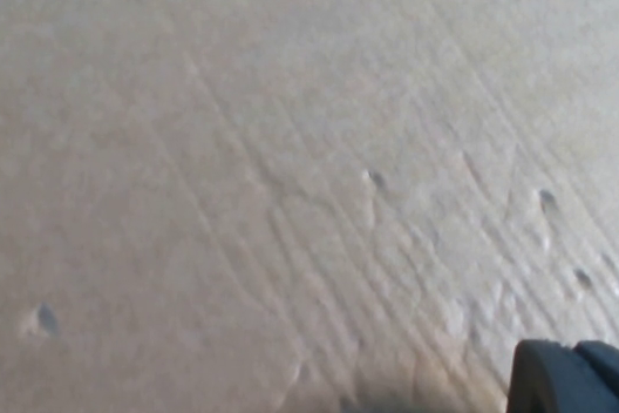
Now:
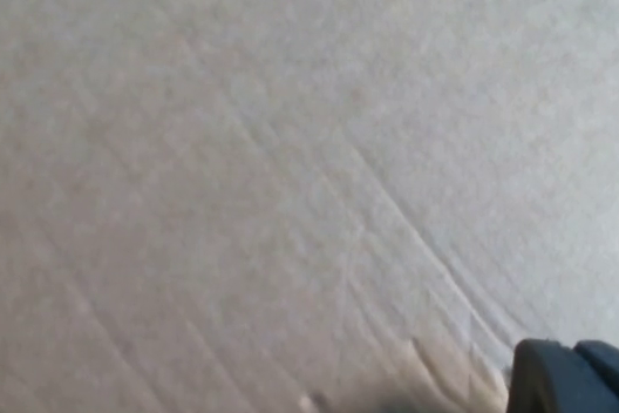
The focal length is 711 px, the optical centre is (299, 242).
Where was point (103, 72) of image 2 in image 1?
[492, 75]
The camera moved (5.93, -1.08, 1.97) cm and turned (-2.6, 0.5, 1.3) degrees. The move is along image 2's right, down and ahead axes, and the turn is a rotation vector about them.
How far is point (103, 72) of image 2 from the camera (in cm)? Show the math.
Match in image 1: (492, 75)
Lens distortion: small
Without the rotation = (492, 75) rotated by (2.6, -0.5, -1.3) degrees = (483, 37)
Parallax in x = 483 - 103 = 380 px
Pixels from centre = 483 - 299 = 184 px
Depth = (focal length * move right - pixels from centre * move ahead) / parallax = (711 * 5.93 - 184 * 1.97) / 380 = (4216.23 - 362.48) / 380 = 3853.75 / 380 = 10.1 cm
